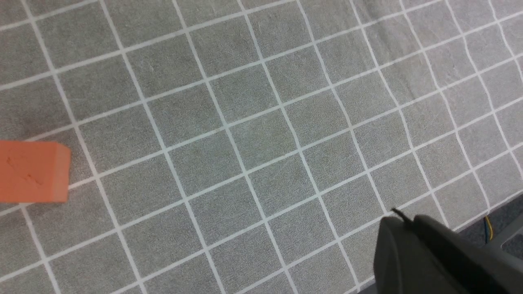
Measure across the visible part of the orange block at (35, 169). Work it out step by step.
Real span ≈ 3.5 cm
Edge pixels: (35, 141), (35, 202)
Span in pixels = 202 − 141 = 61 px
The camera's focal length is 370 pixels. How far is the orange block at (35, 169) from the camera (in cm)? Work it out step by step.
Depth = focal length × real span / span in pixels = 370 × 3.5 / 61 = 21.2 cm
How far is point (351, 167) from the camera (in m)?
0.308
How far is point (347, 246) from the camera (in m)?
0.298
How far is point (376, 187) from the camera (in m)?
0.312
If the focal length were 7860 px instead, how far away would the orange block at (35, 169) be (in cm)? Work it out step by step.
Depth = focal length × real span / span in pixels = 7860 × 3.5 / 61 = 451.0 cm
